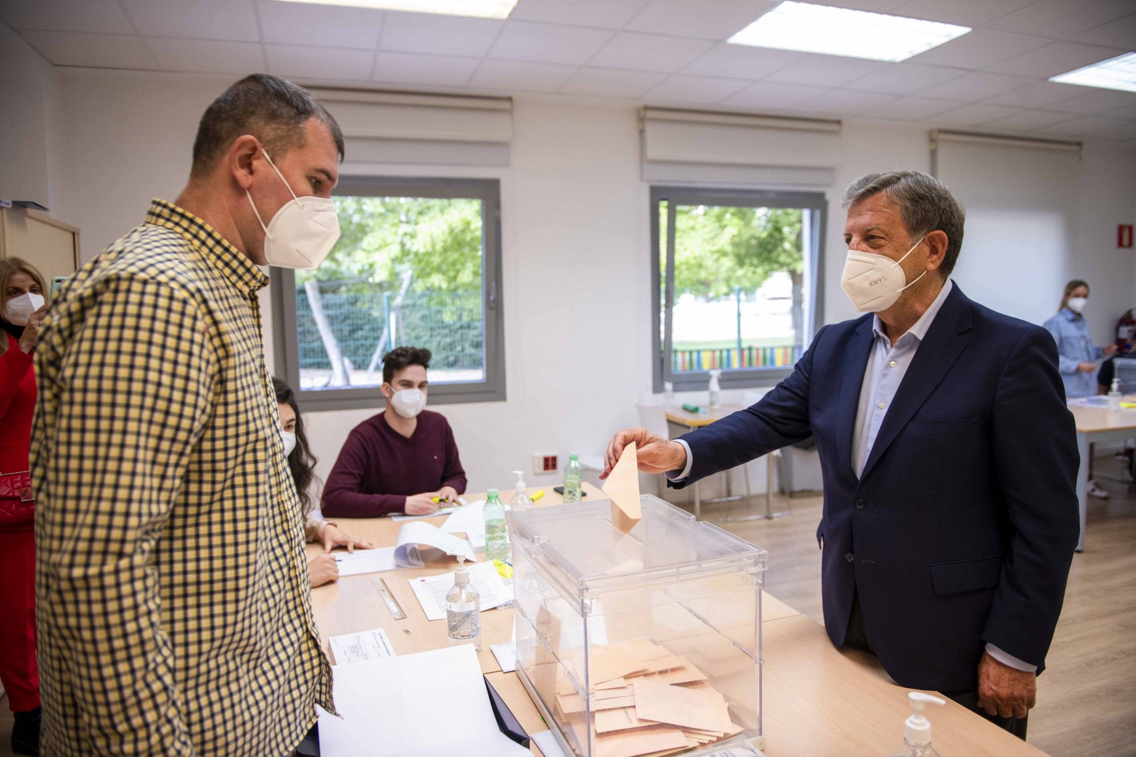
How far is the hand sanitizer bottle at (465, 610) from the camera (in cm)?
149.7
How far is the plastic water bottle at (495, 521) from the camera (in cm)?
204.5
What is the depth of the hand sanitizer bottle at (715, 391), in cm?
520.7
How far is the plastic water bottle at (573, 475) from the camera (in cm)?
249.4
